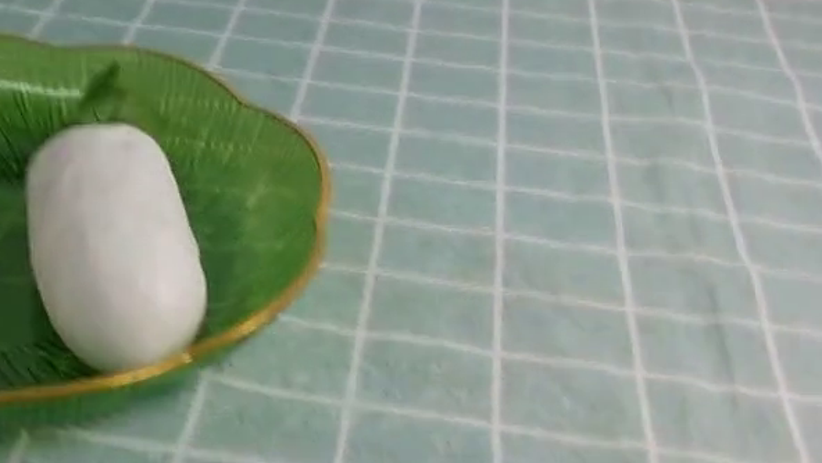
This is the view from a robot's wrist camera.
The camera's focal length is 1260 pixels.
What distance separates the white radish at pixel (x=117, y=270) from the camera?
about 40.0 centimetres
